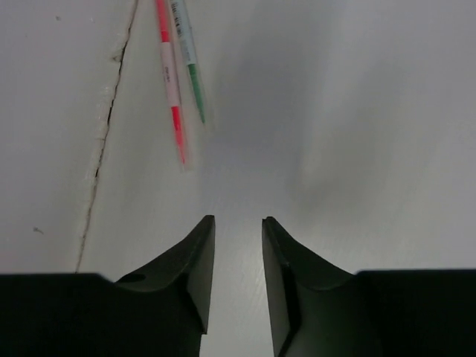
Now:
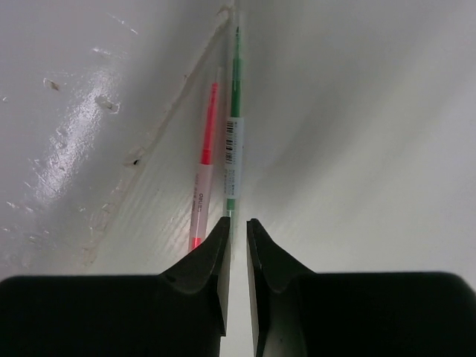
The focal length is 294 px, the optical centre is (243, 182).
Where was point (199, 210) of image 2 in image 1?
[168, 80]
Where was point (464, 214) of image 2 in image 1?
[402, 22]
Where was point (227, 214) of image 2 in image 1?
[191, 79]
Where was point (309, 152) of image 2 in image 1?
[238, 10]
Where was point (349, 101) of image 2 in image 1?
out of view
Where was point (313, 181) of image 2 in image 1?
[250, 32]
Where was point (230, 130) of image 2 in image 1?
[175, 10]
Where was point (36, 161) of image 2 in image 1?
[54, 73]
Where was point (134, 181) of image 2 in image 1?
[119, 72]
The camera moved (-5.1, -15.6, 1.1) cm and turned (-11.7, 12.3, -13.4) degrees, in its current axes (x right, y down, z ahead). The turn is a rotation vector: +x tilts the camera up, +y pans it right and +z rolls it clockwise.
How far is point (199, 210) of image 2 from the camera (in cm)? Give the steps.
In image 1: (168, 80)
Lens distortion: small
Corrected for the turn = (168, 80) rotated by (11.7, -12.3, 13.4) degrees = (123, -31)
Disparity in y = -31 - 210 = -241 px
Pixels from centre = -31 - 182 = -213 px
Depth = (focal length * move down - pixels from centre * move ahead) / disparity = (294 * (-15.6) - (-213) * 1.1) / (-241) = (-4586.4 - (-234.3)) / (-241) = -4352.1 / (-241) = 18.1 cm
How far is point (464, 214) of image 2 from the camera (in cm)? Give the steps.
In image 1: (402, 22)
Lens distortion: small
Corrected for the turn = (402, 22) rotated by (11.7, -12.3, 13.4) degrees = (381, -6)
Disparity in y = -6 - 214 = -220 px
Pixels from centre = -6 - 182 = -188 px
Depth = (focal length * move down - pixels from centre * move ahead) / disparity = (294 * (-15.6) - (-188) * 1.1) / (-220) = (-4586.4 - (-206.8)) / (-220) = -4379.6 / (-220) = 19.9 cm
